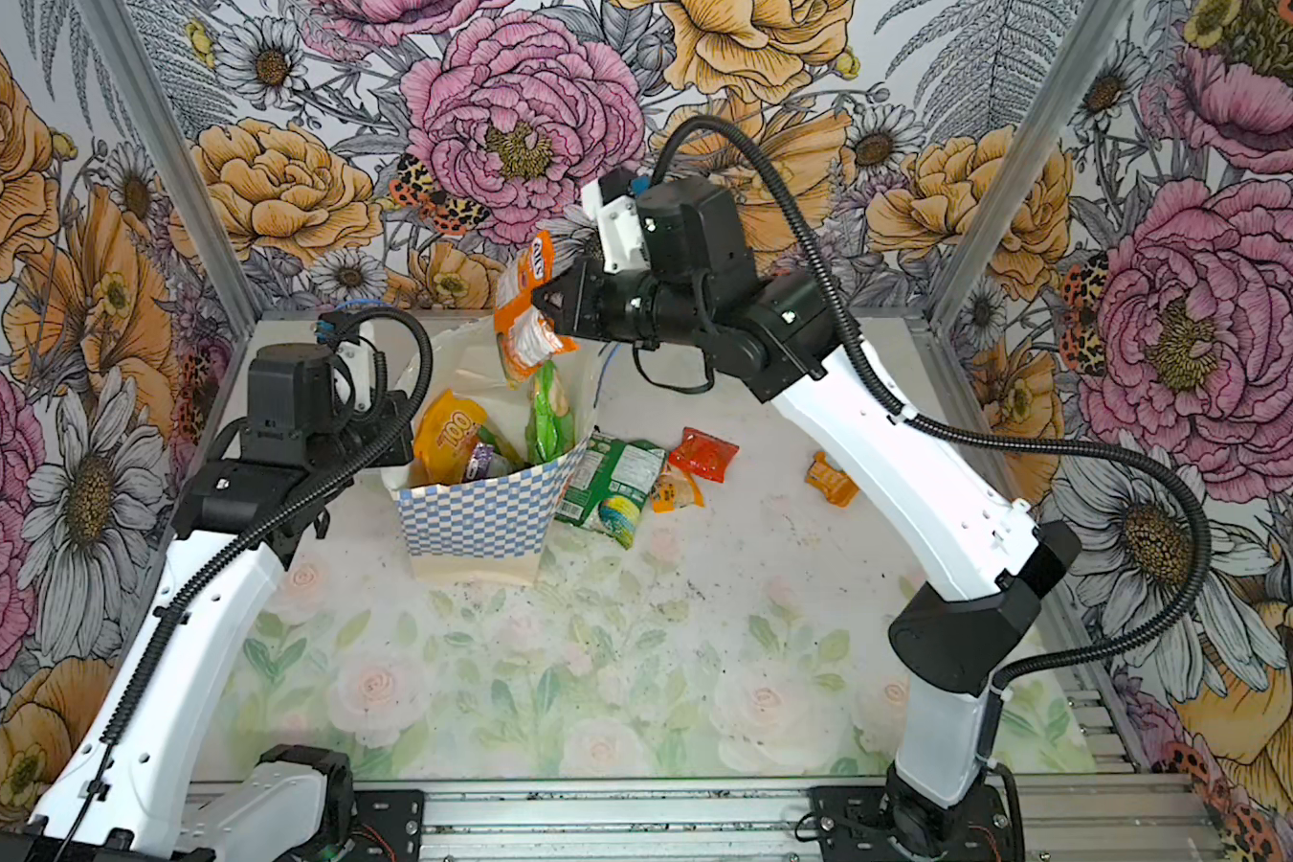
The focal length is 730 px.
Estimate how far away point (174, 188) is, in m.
1.028
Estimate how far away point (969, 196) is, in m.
1.107
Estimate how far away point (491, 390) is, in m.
1.011
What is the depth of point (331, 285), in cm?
122.5
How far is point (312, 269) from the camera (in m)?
1.194
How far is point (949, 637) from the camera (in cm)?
48.7
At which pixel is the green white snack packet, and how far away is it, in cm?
(608, 484), 98.5 cm
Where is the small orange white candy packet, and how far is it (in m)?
(676, 488), 0.991 m
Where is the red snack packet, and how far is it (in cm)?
(705, 456), 101.2 cm
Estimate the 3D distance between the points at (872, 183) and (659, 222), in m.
0.721
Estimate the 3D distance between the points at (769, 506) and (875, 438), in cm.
55.4
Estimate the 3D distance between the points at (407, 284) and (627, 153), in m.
0.431
